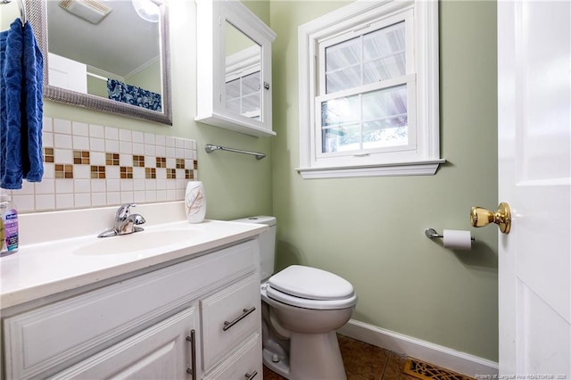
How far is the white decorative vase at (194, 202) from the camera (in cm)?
109.9
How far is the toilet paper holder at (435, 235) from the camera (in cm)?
123.0
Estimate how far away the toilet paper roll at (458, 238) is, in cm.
112.1
